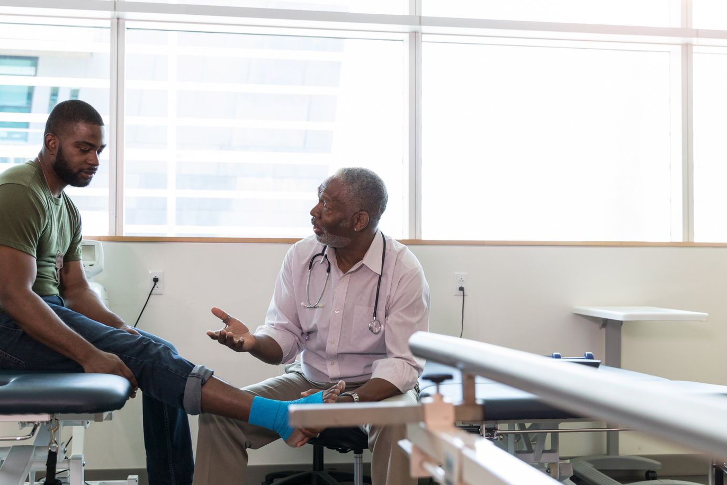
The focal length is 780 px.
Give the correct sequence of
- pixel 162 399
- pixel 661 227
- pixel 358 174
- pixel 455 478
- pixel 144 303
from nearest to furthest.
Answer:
pixel 455 478, pixel 162 399, pixel 358 174, pixel 144 303, pixel 661 227

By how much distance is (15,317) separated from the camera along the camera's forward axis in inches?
76.4

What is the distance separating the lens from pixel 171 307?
3.31 meters

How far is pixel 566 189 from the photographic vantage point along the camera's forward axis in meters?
3.84

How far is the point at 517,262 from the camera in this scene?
3547 millimetres

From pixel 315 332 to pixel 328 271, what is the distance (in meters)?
0.21

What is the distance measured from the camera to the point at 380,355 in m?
2.49

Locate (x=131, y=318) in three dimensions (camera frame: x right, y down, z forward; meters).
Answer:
(-0.98, 0.32, 3.29)

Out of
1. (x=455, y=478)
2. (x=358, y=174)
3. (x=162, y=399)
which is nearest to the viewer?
(x=455, y=478)

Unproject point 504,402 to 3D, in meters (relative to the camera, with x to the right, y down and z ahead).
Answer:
(0.33, 0.38, 1.84)

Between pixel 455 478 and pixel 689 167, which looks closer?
pixel 455 478

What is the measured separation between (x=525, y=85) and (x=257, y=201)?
144 cm

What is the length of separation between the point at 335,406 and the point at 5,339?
1.35 metres

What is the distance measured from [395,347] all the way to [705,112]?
2.40 meters

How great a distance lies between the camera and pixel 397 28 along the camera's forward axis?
12.0 ft

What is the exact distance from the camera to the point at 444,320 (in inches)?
137

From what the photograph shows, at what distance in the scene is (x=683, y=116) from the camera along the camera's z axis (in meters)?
3.84

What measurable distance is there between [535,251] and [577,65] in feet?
3.31

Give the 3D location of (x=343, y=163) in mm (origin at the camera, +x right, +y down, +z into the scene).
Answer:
(-95, -375, 3696)

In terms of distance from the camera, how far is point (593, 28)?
379cm

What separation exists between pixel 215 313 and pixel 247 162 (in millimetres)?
1526

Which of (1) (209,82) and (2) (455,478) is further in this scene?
(1) (209,82)

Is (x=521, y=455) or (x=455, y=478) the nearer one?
(x=455, y=478)
